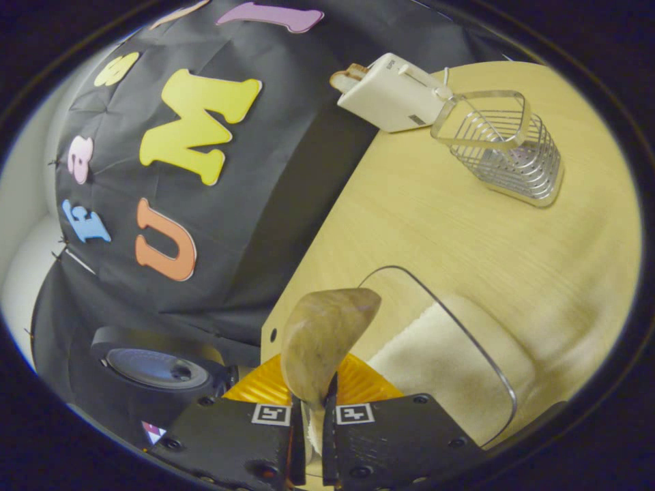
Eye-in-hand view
- Say the depth of the point at [293, 284].
- 27.4 in
- In terms of depth, which comes first from the camera: the point at [370, 253] or the point at [347, 191]?
- the point at [370, 253]
- In this picture, how far from the camera is the point at [149, 142]?
- 16.8 in
- The point at [218, 211] — depth?
- 23.7 in
- Tell me the distance between the camera and the point at [237, 259].
- 27.7 in
